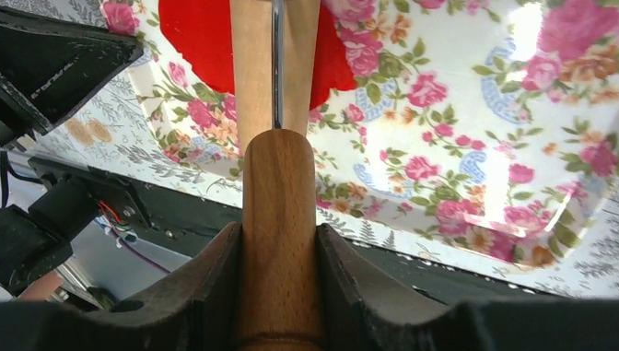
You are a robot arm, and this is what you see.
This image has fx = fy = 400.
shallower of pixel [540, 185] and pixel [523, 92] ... pixel [523, 92]
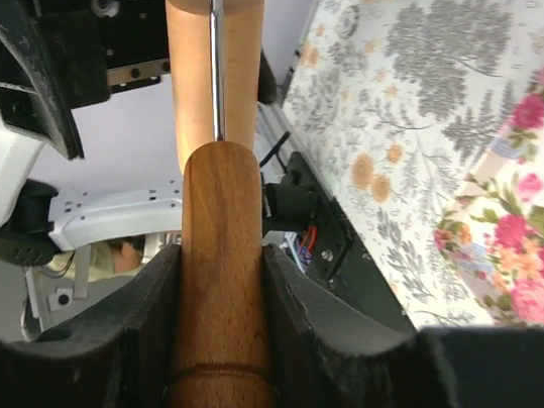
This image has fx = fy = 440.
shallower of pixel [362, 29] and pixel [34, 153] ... pixel [34, 153]
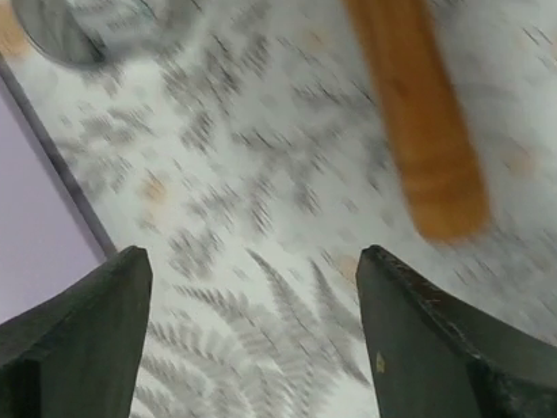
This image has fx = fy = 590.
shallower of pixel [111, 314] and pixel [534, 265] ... pixel [111, 314]
